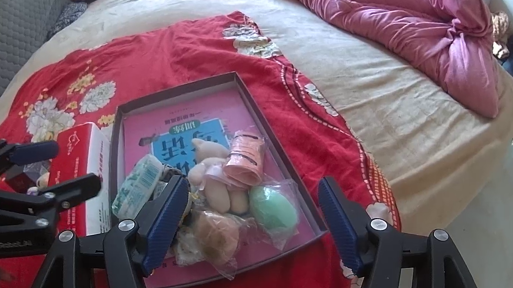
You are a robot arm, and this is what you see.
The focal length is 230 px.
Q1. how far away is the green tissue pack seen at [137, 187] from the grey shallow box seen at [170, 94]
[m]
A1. 0.213 m

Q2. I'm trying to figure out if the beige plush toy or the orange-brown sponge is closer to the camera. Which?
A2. The orange-brown sponge

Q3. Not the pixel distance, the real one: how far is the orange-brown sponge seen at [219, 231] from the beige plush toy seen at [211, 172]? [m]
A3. 0.062 m

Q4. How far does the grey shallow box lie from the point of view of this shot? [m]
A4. 0.380 m

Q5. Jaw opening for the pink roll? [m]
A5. 0.041 m

